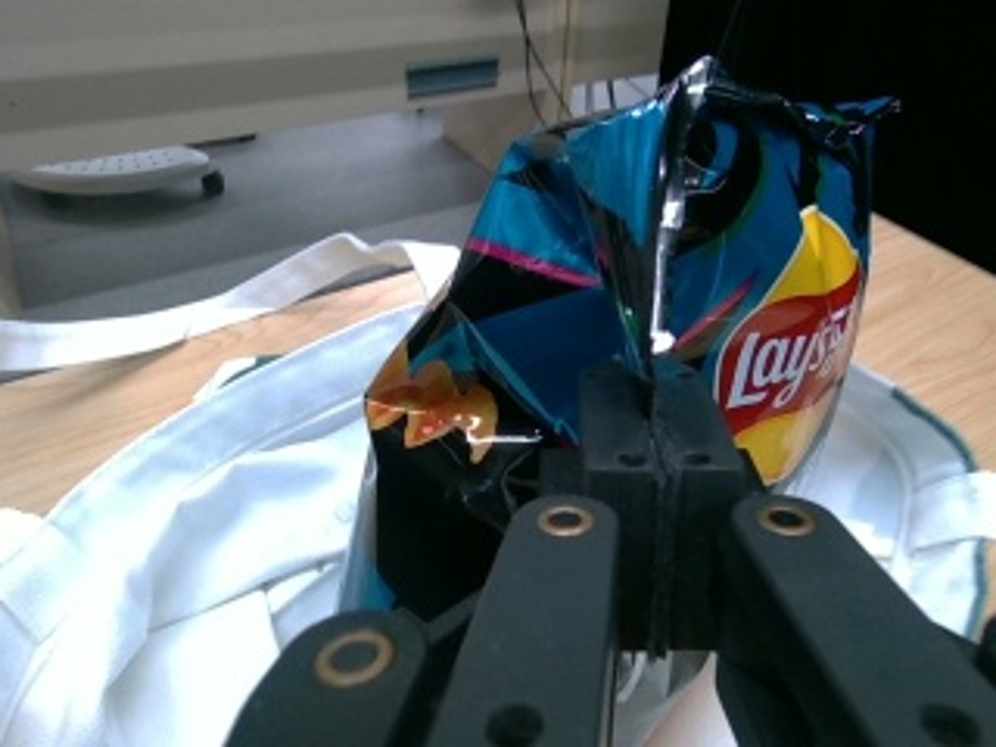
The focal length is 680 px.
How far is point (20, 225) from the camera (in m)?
1.511
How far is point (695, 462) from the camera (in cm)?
8.4
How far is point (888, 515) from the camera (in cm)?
23.5
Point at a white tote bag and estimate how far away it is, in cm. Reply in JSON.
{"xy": [147, 592], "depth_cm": 21.6}
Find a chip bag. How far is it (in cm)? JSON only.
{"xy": [714, 263], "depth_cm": 11.7}
